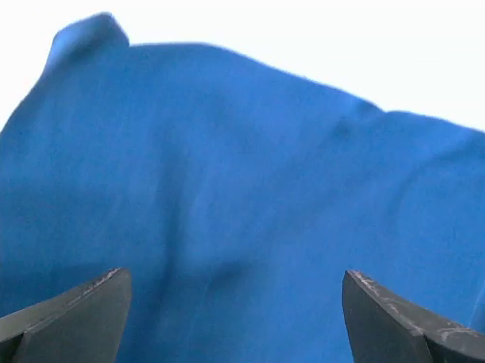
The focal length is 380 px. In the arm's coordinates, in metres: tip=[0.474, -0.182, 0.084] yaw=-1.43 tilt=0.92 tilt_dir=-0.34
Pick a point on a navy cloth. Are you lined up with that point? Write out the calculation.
Navy cloth: pixel (193, 166)
Spot straight below the gripper: (178, 256)
Gap right in the image ≈ 0.008 m
Gap up in the image ≈ 0.048 m
Image right, in the arm's axes = (cos(yaw), sin(yaw)) = (cos(-1.43), sin(-1.43)) = (0.140, -0.990)
Image up, in the arm's axes = (-sin(yaw), cos(yaw)) = (0.990, 0.140)
Move = gap right × image right + gap up × image up = 0.008 × (0.140, -0.990) + 0.048 × (0.990, 0.140) = (0.049, -0.001) m
Goal = tip + move = (0.474, -0.182) + (0.049, -0.001) = (0.523, -0.183) m
Distance to move = √(0.049² + (-0.001)²) = 0.049 m
Lined up (within 0.02 m)? 0.049 ≥ 0.02, so no
